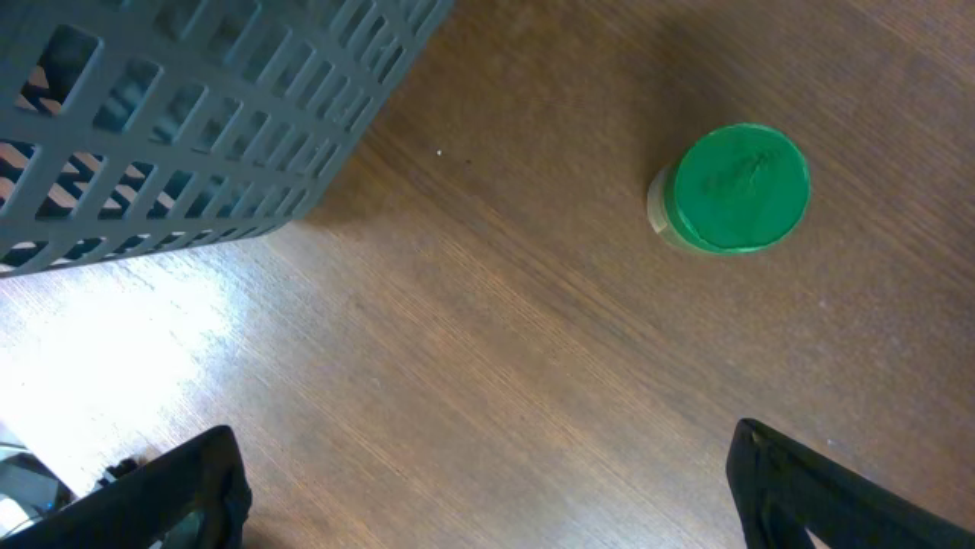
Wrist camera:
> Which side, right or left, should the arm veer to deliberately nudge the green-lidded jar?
right
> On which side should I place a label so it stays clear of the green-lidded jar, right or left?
left
